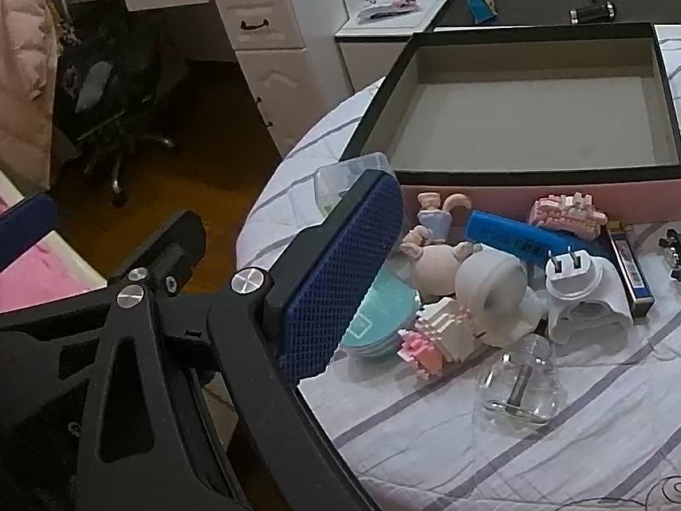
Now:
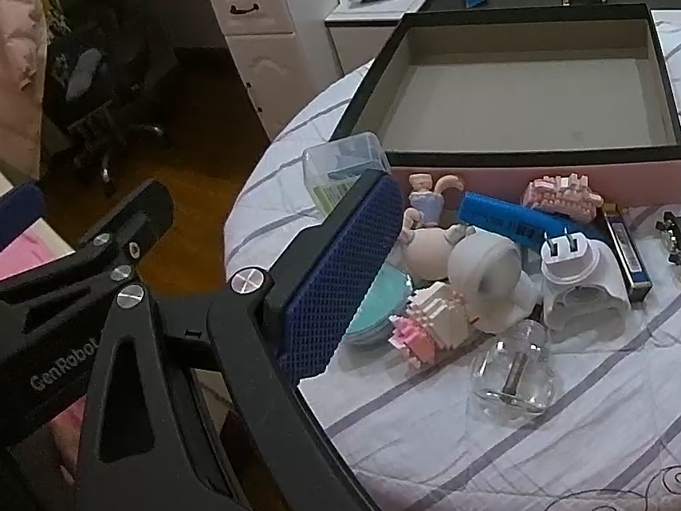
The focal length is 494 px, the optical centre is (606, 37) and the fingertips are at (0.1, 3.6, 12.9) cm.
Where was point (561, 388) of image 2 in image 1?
[565, 400]
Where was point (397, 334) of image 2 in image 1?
[406, 347]
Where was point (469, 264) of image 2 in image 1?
[476, 280]
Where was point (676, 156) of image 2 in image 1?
[679, 175]
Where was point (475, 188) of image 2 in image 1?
[482, 207]
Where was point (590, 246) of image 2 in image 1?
[593, 263]
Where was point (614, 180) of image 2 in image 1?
[618, 198]
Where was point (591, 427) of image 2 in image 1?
[593, 437]
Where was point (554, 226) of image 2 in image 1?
[559, 243]
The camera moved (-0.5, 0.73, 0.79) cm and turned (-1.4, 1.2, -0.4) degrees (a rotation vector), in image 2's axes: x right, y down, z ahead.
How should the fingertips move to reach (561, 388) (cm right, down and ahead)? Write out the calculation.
Match in image 1: (565, 400)
Lens distortion: too large to triangulate
Depth: about 23.5 cm
Right of the camera: about -2.6 cm
Down from the camera: about 20.5 cm
From the fingertips = (right, down, depth) - fingertips = (-2.6, 20.5, 23.5) - (0.1, 3.6, 12.9) = (-2.7, 16.9, 10.6) cm
If I closed now, would that point be between the fingertips? no
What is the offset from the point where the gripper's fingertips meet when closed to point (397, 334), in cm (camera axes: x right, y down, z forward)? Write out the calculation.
Match in image 1: (406, 347)
Lens distortion: too large to triangulate
Depth: about 24.0 cm
Right of the camera: about -12.6 cm
Down from the camera: about 18.0 cm
From the fingertips = (right, down, depth) - fingertips = (-12.6, 18.0, 24.0) - (0.1, 3.6, 12.9) = (-12.7, 14.4, 11.1) cm
If I closed now, would that point be between the fingertips? no
